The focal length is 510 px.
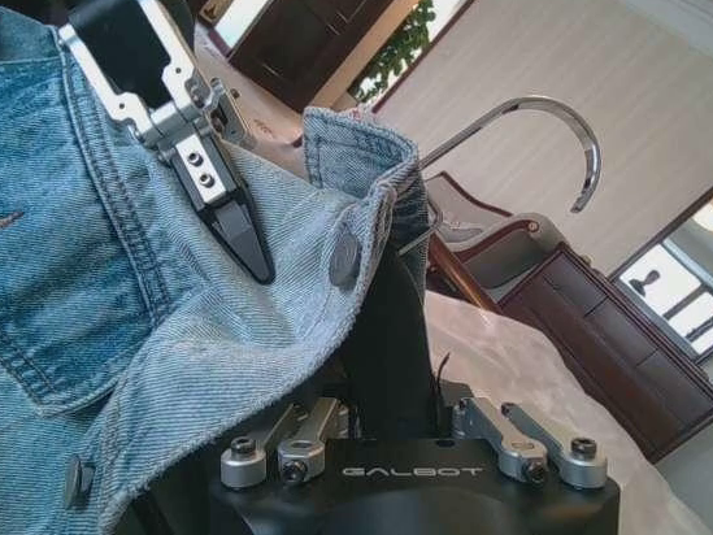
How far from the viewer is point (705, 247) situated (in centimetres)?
285.2

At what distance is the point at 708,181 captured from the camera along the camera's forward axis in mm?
2943

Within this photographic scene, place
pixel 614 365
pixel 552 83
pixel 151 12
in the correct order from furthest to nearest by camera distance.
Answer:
pixel 552 83 > pixel 614 365 > pixel 151 12

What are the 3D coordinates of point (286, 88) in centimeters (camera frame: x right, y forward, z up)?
(-65.1, 479.0, 166.9)

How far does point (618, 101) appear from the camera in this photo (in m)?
3.327

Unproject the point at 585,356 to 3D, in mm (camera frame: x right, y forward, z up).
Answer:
(1244, 2709, -485)

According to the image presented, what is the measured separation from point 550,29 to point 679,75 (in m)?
0.995

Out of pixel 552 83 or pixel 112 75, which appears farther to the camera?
pixel 552 83

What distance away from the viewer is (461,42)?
411.5cm

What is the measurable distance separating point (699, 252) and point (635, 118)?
975mm

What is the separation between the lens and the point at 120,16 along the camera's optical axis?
18.0 cm

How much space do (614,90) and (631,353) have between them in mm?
1839

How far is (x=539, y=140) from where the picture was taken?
11.782 feet

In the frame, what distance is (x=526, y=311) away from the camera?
293.3 centimetres

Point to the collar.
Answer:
[364, 157]

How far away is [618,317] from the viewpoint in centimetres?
265.6

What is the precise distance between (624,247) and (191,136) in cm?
343.2

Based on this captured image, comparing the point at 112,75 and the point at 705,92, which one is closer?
the point at 112,75
